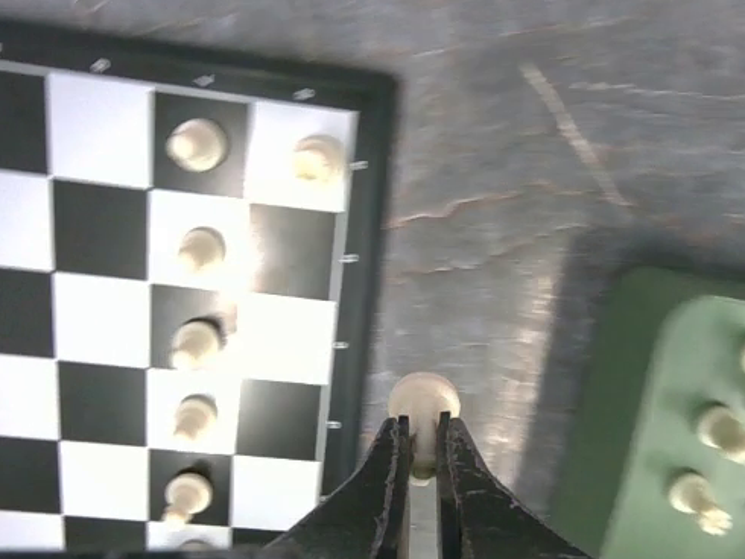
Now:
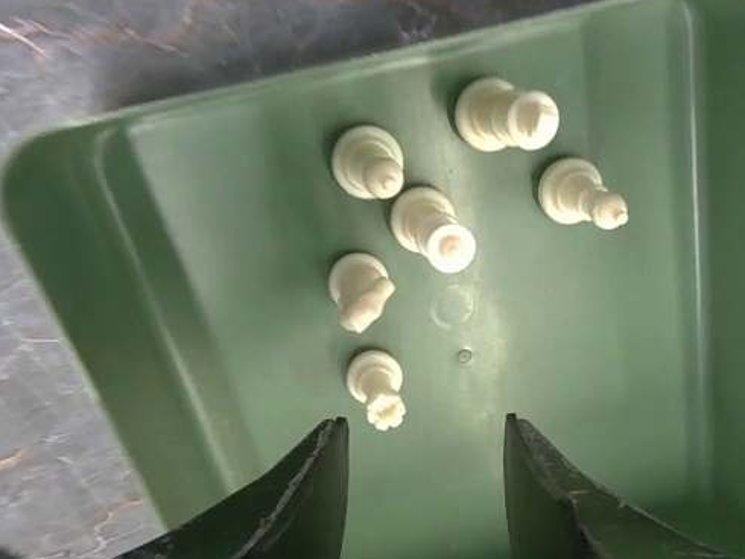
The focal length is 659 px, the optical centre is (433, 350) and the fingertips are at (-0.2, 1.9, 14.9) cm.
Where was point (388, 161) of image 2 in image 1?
out of view
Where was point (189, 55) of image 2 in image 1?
[700, 251]
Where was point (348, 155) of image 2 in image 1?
out of view
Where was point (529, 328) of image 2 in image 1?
out of view
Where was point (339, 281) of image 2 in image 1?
[713, 422]
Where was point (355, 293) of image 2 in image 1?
[735, 436]
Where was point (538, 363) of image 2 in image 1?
out of view
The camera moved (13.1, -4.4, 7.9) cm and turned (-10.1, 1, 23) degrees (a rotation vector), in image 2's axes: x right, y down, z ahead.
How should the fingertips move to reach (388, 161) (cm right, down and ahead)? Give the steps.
In image 1: out of view, so can't triangulate
Depth by eye ≈ 16.0 cm
Right of the camera = (x - centre x) × depth / focal length = (388 - 433) × 16.0 / 659 = -1.1 cm
Down from the camera = (y - centre y) × depth / focal length = (161 - 350) × 16.0 / 659 = -4.6 cm
From the fingertips = (right, down, depth) - fingertips = (-1.1, -4.6, 16.0) - (-0.2, 1.9, 14.9) = (-0.9, -6.5, 1.1) cm
If I closed now, would that point be between the fingertips? no
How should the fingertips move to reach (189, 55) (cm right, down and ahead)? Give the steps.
In image 1: (700, 251)
Lens distortion: small
With the camera's turn undone = (700, 251) rotated by (10.1, -1, -23) degrees = (615, 30)
Shift in x = 615 - 189 = 426 px
Pixels from centre = 615 - 433 = 182 px
Depth = (focal length × move right - pixels from centre × move ahead) / shift = (659 × 13.1 - 182 × 7.9) / 426 = (8632.9 - 1437.8) / 426 = 7195.1 / 426 = 16.9 cm
Right of the camera = (x - centre x) × depth / focal length = (189 - 433) × 16.9 / 659 = -6.3 cm
Down from the camera = (y - centre y) × depth / focal length = (55 - 350) × 16.9 / 659 = -7.6 cm
From the fingertips = (right, down, depth) - fingertips = (-6.3, -7.6, 16.9) - (-0.2, 1.9, 14.9) = (-6.1, -9.5, 2.0) cm
If I closed now, would that point be between the fingertips? no
